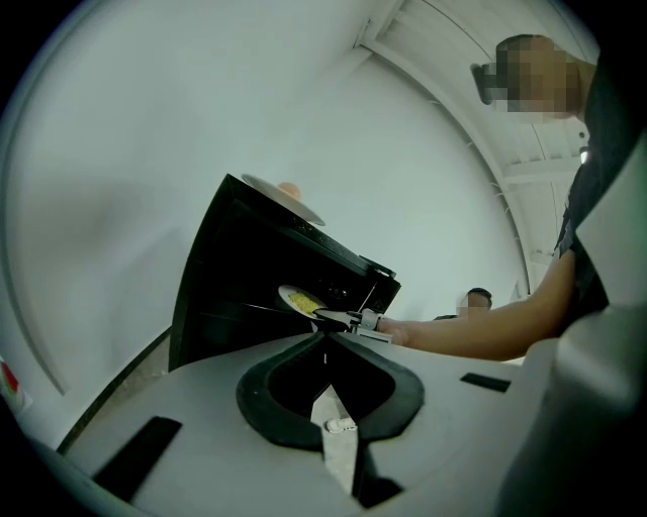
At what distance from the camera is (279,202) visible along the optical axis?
195mm

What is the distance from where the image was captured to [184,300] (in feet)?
0.528

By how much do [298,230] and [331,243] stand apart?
0.067 m

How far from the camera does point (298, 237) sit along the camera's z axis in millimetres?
227

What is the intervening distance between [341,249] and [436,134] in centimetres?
155.0

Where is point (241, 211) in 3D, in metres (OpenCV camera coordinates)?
(-0.101, -0.055, 0.168)

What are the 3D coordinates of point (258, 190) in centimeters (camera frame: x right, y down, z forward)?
(-8.6, -8.7, 18.0)

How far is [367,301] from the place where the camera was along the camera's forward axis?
365 mm

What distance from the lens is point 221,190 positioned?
5.87 inches

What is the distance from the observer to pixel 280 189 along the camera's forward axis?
6.38 inches

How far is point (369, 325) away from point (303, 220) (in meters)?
0.208

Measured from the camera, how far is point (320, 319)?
31.3cm

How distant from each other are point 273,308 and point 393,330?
0.226 m

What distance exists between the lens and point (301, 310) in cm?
31.5

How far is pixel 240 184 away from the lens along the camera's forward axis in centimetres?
15.8

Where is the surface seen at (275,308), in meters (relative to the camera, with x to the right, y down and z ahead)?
(-0.099, 0.105, 0.292)
